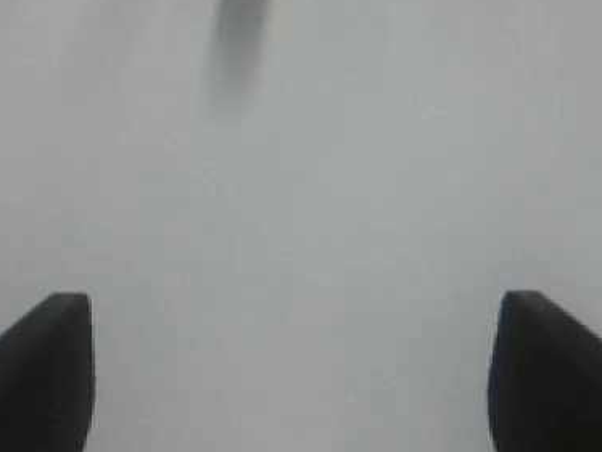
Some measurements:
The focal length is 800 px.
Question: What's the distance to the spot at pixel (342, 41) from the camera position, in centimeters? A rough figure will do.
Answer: It's about 50 cm away.

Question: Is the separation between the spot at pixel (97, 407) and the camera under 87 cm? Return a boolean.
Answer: true

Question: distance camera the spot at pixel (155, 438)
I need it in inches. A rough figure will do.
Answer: The depth is 14 in.

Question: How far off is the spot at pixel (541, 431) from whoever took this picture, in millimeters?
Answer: Estimated at 106 mm.

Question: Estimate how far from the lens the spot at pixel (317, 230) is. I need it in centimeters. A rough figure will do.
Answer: The camera is 42 cm from the spot at pixel (317, 230).

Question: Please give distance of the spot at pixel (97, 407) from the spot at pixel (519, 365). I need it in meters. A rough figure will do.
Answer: It's about 0.28 m.

